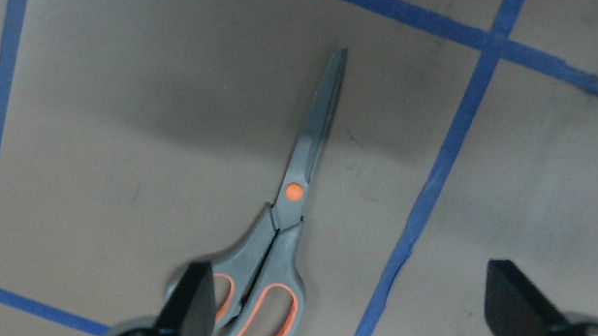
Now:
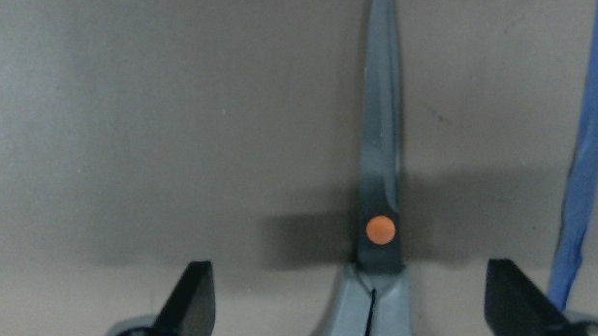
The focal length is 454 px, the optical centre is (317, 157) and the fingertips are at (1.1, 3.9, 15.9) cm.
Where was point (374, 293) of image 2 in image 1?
[278, 230]
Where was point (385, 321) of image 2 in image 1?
[278, 250]
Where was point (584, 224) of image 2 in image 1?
[419, 231]
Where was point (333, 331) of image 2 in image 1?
[245, 245]
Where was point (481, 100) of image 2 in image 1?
[378, 135]
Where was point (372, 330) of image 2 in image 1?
[269, 253]
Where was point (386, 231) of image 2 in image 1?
[297, 195]
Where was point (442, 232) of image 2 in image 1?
[331, 208]
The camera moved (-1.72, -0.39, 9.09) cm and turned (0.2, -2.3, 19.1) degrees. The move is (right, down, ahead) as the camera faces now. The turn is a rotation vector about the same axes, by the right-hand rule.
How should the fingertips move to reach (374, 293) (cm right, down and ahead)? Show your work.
Same point in image 1: (278, 230)
Lens distortion: small
Corrected for the turn = (278, 230) rotated by (-0.2, 2.3, -19.1) degrees = (322, 237)
Disparity in y = 237 − 293 = -56 px
Pixels from centre = 237 − 157 = 80 px
Depth = (focal length × move down − pixels from centre × move ahead) / disparity = (454 × (-0.39) − 80 × 9.09) / (-56) = (-177.06 − 727.2) / (-56) = -904.26 / (-56) = 16.1 cm
Right of the camera = (x − centre x) × depth / focal length = (374 − 317) × 16.1 / 454 = 2.0 cm
Down from the camera = (y − centre y) × depth / focal length = (293 − 157) × 16.1 / 454 = 4.8 cm
From the fingertips = (right, down, depth) − fingertips = (2.0, 4.8, 16.1) − (1.1, 3.9, 15.9) = (0.9, 0.9, 0.2) cm
Between the fingers? maybe
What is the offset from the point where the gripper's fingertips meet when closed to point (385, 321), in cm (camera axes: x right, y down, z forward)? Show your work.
Same point in image 1: (278, 250)
Lens distortion: small
Corrected for the turn = (278, 250) rotated by (-0.2, 2.3, -19.1) degrees = (329, 256)
Disparity in y = 256 − 321 = -65 px
Pixels from centre = 256 − 157 = 99 px
Depth = (focal length × move down − pixels from centre × move ahead) / disparity = (454 × (-0.39) − 99 × 9.09) / (-65) = (-177.06 − 899.91) / (-65) = -1076.97 / (-65) = 16.6 cm
Right of the camera = (x − centre x) × depth / focal length = (385 − 317) × 16.6 / 454 = 2.5 cm
Down from the camera = (y − centre y) × depth / focal length = (321 − 157) × 16.6 / 454 = 6.0 cm
From the fingertips = (right, down, depth) − fingertips = (2.5, 6.0, 16.6) − (1.1, 3.9, 15.9) = (1.4, 2.1, 0.7) cm
Between the fingers? no
